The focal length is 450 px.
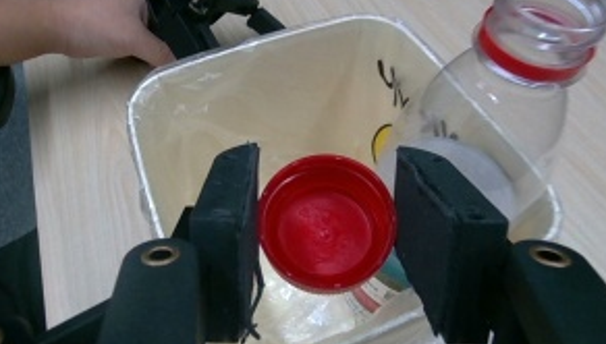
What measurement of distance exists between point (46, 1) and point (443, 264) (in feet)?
1.263

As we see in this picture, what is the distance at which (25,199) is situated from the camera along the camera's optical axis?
107.2 cm

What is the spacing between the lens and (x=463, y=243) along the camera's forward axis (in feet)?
0.244

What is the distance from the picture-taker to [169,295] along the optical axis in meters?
0.060

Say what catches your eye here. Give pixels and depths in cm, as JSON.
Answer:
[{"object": "bin", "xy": [160, 110], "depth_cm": 23.0}, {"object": "bottle", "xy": [513, 98], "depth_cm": 13.5}, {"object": "red cap", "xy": [326, 220], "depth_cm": 10.4}]

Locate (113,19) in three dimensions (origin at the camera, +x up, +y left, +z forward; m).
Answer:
(0.126, 0.156, 0.359)

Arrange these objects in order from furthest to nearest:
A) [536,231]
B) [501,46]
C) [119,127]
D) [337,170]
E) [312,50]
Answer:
[119,127]
[312,50]
[536,231]
[501,46]
[337,170]

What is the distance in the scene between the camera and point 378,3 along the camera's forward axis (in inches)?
19.56

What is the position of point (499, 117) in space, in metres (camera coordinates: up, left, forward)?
(0.017, -0.060, 0.140)

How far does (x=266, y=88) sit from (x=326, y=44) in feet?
0.142

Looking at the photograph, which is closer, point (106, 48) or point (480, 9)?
point (106, 48)

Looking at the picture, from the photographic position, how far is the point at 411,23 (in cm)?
47.8

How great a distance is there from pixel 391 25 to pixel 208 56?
0.103m

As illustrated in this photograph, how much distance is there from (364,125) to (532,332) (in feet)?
0.839

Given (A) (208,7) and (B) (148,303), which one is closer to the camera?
(B) (148,303)

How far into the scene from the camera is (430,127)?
157 mm

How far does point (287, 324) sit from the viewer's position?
0.959ft

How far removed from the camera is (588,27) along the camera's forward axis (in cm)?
11.9
